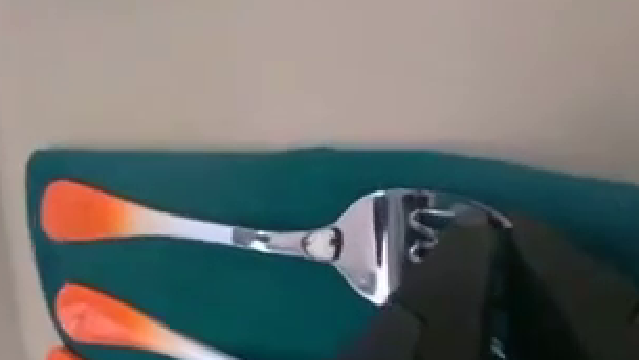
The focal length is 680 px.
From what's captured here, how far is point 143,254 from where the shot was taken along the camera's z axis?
0.210m

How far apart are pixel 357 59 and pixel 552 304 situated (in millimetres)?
86

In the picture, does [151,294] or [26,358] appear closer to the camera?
[151,294]

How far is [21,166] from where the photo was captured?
0.287 m

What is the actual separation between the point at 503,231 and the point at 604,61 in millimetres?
34

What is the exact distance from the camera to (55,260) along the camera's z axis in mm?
253

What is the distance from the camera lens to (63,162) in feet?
0.799

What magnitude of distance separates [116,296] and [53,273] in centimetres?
4.2

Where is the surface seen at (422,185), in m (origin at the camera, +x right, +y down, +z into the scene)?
(0.021, 0.001, 0.131)

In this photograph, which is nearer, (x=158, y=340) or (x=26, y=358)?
(x=158, y=340)

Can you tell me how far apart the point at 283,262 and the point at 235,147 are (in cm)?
3.7

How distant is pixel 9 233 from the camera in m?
0.308

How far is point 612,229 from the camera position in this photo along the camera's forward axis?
101mm

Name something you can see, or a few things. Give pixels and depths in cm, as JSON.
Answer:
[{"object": "fork", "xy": [292, 235], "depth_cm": 16.0}]

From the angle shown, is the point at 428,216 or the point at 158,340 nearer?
the point at 428,216

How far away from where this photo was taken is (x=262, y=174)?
169 mm

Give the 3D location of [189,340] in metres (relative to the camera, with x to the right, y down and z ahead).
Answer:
(-0.034, 0.044, 0.198)

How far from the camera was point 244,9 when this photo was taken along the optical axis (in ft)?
0.560
